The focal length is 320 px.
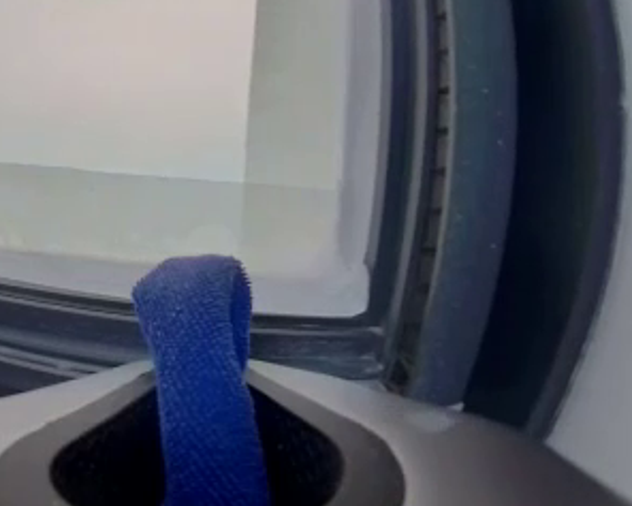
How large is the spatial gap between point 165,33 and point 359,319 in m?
0.182

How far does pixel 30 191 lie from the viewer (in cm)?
14.1

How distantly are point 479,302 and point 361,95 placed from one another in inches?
4.32

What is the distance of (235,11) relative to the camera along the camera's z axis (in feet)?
0.483

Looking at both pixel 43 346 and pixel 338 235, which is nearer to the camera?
pixel 43 346

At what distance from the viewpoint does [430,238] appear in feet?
0.413

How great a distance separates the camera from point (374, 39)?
0.142m

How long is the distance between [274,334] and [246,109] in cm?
11.7

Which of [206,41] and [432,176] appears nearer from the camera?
[432,176]

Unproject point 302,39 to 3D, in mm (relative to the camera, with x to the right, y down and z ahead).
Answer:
(-1, -114, 155)

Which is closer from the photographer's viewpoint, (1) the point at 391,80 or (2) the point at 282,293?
(1) the point at 391,80

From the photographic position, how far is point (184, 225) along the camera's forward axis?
0.171m

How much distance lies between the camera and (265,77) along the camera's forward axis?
15.9cm

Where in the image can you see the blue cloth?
(199, 378)

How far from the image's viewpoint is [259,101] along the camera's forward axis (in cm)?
16.2

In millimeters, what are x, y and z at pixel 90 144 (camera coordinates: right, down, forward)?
(-125, -62, 145)

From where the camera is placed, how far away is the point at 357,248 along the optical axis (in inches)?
6.41

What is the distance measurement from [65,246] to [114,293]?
6.4cm
